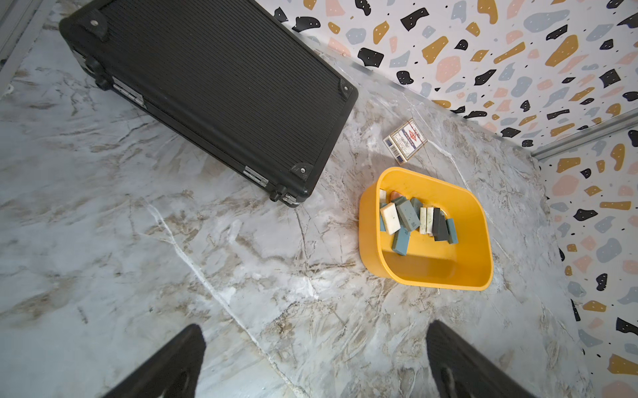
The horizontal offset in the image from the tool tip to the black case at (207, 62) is 129 mm left.
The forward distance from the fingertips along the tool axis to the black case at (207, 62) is 248 mm.
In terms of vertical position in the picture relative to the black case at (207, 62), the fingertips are further down.
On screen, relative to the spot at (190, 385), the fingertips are higher.
